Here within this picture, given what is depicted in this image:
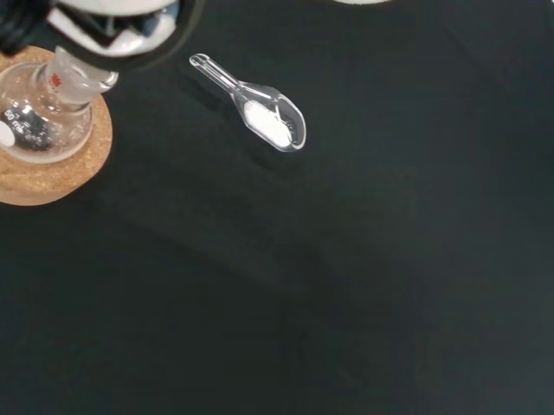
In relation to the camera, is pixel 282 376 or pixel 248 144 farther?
pixel 248 144

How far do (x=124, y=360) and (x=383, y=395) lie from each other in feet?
0.74

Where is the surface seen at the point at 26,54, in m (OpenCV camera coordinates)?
(-0.124, -0.076, 0.263)

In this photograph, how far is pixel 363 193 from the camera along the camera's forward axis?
471 millimetres

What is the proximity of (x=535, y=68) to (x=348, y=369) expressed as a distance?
62.6 cm

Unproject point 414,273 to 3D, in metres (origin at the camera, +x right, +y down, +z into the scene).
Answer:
(0.125, 0.061, 0.494)

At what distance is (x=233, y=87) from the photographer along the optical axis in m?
0.38

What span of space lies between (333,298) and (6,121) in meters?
0.26

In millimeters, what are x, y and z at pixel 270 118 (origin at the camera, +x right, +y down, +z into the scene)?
(-7, -68, 397)

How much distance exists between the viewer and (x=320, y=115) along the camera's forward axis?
45.6 centimetres

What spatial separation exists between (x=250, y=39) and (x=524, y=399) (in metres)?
0.47

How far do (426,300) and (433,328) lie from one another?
0.03 meters

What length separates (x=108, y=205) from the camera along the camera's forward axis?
310 millimetres

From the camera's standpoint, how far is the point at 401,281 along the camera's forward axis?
478mm

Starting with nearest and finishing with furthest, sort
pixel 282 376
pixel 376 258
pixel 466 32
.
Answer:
pixel 282 376, pixel 376 258, pixel 466 32

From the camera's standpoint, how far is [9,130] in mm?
246

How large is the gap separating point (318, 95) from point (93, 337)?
0.28 m

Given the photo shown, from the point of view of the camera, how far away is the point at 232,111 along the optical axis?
390 millimetres

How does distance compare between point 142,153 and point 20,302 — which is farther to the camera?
point 142,153

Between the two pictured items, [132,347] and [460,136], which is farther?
[460,136]

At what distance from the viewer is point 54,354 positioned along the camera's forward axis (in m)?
0.27

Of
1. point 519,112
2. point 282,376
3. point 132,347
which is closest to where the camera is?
point 132,347

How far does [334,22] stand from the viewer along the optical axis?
0.50 meters
